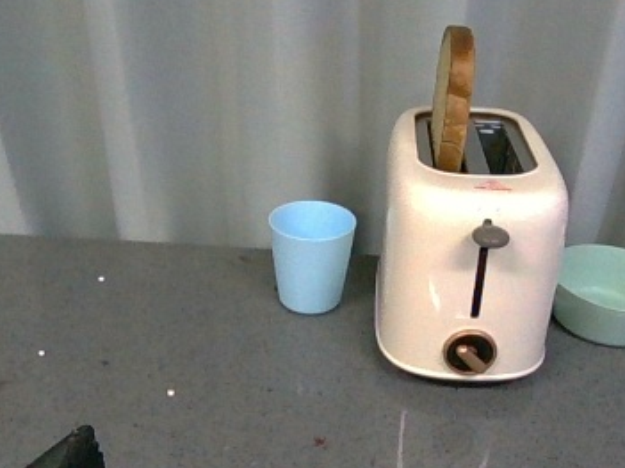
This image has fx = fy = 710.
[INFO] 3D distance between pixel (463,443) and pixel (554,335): 0.17 metres
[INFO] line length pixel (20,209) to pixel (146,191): 0.14 metres
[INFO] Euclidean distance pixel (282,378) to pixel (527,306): 0.19 metres
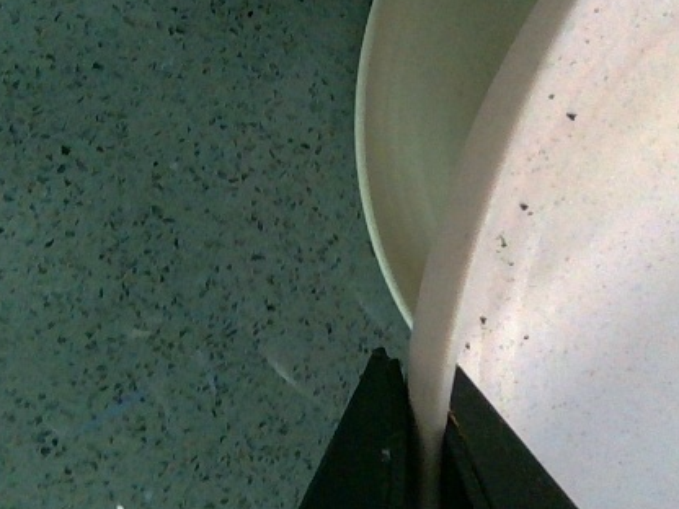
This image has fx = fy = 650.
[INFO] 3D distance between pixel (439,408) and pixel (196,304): 0.13 metres
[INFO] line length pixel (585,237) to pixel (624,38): 0.03 metres
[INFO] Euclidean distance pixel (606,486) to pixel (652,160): 0.07 metres
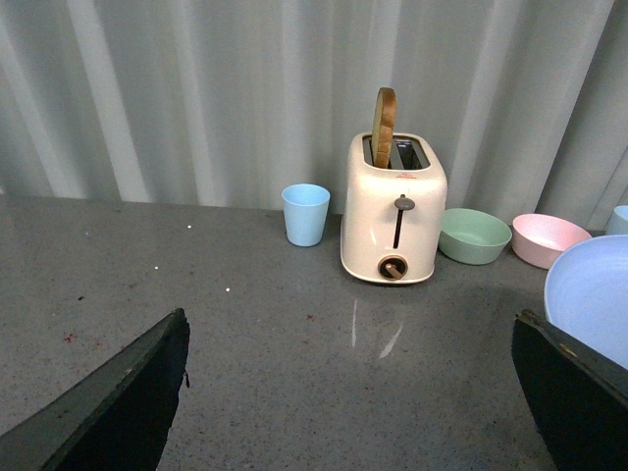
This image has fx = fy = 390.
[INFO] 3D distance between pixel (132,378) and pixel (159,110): 0.71 metres
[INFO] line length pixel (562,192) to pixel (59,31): 0.90 metres
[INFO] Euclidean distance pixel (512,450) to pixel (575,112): 0.54 metres
